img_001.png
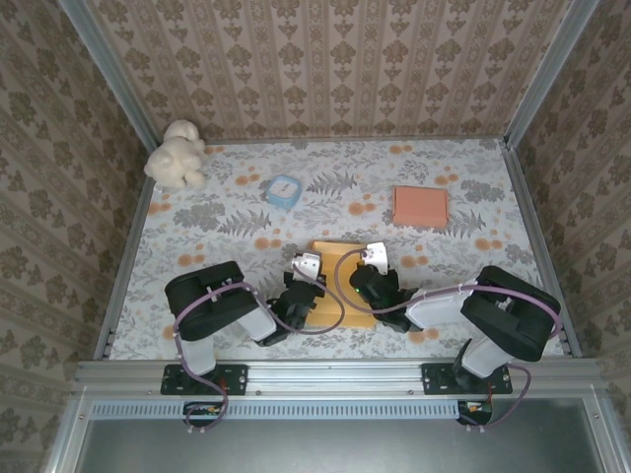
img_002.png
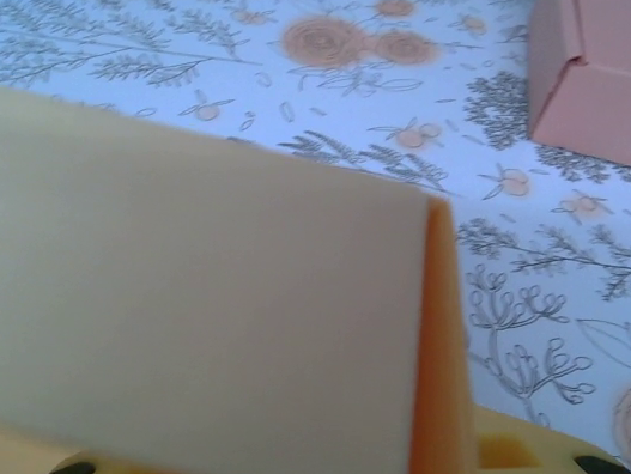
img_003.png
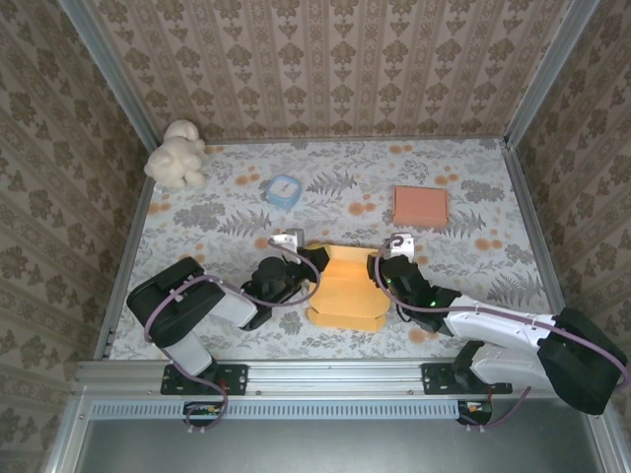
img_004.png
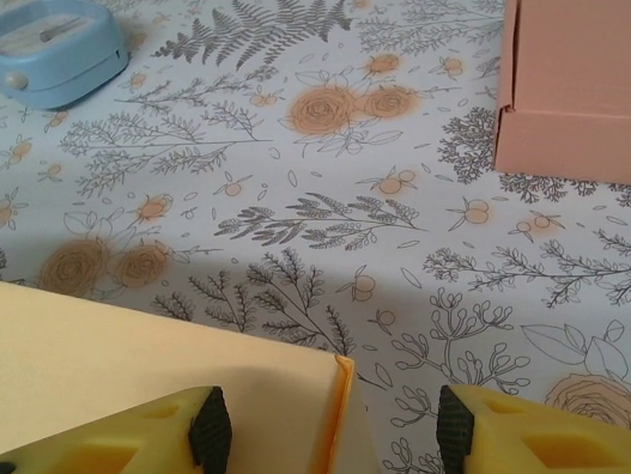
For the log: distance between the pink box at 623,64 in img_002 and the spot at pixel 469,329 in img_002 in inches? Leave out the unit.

4.7

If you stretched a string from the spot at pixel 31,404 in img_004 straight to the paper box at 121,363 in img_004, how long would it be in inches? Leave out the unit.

0.8

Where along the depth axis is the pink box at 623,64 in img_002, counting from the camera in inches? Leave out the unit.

6.9

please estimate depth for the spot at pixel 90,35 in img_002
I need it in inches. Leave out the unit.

9.1

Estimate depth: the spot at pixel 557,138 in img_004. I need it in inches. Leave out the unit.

8.4

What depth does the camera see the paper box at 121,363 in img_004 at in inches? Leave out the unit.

4.3

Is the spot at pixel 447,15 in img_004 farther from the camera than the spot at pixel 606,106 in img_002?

Yes.

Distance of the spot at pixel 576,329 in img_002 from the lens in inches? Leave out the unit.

6.2

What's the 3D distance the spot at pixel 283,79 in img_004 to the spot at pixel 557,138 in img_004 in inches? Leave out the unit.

7.2

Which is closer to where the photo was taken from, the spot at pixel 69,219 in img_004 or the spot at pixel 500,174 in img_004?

spot at pixel 500,174 in img_004

